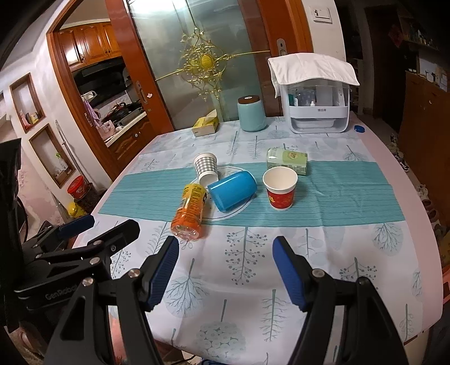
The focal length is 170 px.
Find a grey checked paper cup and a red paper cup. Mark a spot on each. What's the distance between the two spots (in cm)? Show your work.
Grey checked paper cup: pixel (205, 162), depth ≈ 46.2 cm
Red paper cup: pixel (278, 179), depth ≈ 34.1 cm
Gap in the image plane ≈ 17.3 cm
Depth gap = 46.2 − 34.1 = 12.1 cm
Distance = √(gap in the image plane² + depth gap²) = √(17.3² + 12.1²) = 21.1 cm
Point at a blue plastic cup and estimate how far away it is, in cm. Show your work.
Location: (228, 191)
Edge pixels: (227, 176), (240, 203)
Size in the image = √((240 − 227)² + (203 − 176)²) = 30 px
True size ≈ 6.7 cm
Depth = focal length × true size / size in the image = 170 × 6.7 / 30 = 38.0 cm
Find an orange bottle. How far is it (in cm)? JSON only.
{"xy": [186, 223], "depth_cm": 33.1}
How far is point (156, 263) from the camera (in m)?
0.086
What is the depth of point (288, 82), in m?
0.415
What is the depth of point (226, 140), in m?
0.659
